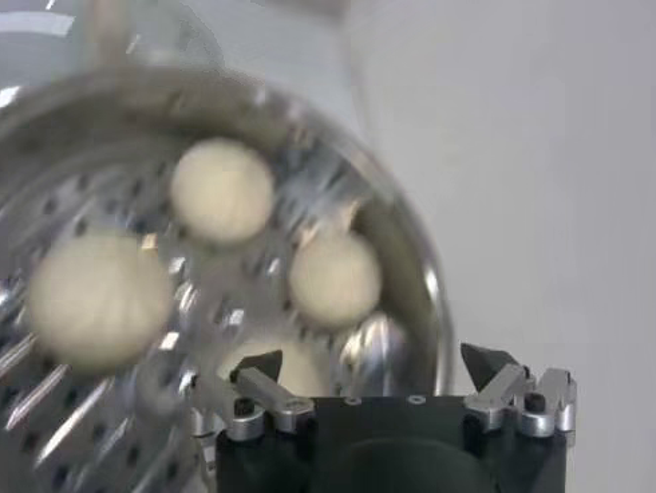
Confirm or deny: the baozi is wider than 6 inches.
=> no
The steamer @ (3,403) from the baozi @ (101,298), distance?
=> around 2.8 inches
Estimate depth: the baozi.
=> around 9.0 inches
